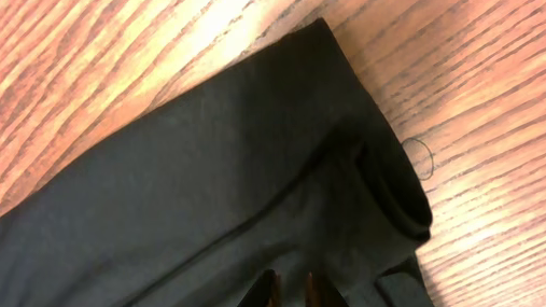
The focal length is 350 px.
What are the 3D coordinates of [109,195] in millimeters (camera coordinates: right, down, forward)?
(-81, 21, 178)

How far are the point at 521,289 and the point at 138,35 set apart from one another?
0.225 metres

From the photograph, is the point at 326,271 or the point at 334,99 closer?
the point at 334,99

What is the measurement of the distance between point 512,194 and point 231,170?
132mm

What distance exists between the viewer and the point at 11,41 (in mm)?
160

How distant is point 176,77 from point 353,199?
97 mm

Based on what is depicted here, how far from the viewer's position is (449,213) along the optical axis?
16.4 cm

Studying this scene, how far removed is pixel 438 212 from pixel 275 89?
9.8 cm

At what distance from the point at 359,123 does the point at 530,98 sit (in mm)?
71

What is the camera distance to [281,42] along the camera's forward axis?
0.470ft

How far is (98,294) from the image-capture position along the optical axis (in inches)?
7.65

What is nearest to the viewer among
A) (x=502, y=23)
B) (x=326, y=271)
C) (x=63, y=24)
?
(x=502, y=23)

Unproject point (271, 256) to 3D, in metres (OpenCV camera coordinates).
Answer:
(0.000, 0.053, 0.178)

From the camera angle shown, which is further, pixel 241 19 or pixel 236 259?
pixel 236 259

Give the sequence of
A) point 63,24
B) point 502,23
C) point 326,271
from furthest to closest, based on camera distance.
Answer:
point 326,271, point 63,24, point 502,23

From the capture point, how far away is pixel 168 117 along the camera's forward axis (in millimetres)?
161

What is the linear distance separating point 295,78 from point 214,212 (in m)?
0.076

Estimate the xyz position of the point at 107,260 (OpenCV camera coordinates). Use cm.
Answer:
(-8.8, 5.7, 18.8)

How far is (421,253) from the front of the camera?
174 mm

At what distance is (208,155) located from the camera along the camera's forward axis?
0.540 feet

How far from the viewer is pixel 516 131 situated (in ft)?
0.474

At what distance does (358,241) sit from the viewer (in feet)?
0.552

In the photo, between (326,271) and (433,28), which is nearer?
(433,28)
